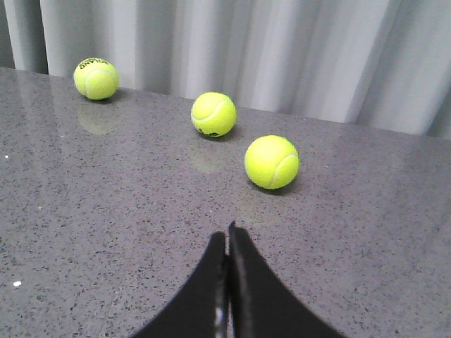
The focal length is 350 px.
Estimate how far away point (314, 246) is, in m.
0.363
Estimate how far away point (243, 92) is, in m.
0.660
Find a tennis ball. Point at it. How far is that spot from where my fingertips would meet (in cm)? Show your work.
Where the fingertips would meet: at (232, 256), depth ≈ 11.7 cm
Tennis ball: at (96, 77), depth ≈ 54.0 cm
Ahead = object depth - fingertip depth = 54.0 - 11.7 = 42.3 cm
Right of the fingertips ≈ -20.0 cm
Down from the fingertips ≈ -16.0 cm
Total distance = √(ahead² + right² + down²) = √(42.3² + (-20.0)² + (-16.0)²) = 49.4 cm
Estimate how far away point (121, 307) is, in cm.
27.6
